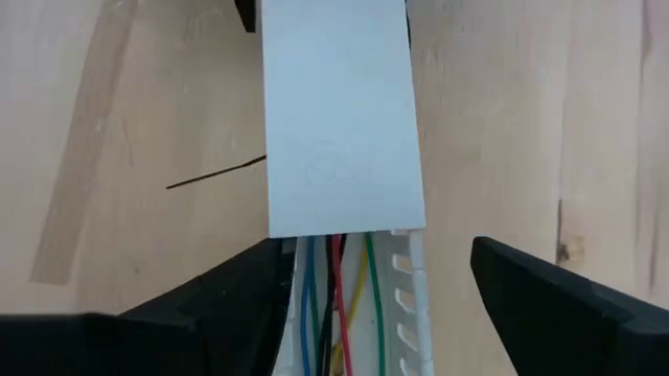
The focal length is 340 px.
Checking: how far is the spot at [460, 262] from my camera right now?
About 7.5 inches
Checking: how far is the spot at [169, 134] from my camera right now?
About 6.9 inches
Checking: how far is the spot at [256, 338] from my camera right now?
About 3.4 inches
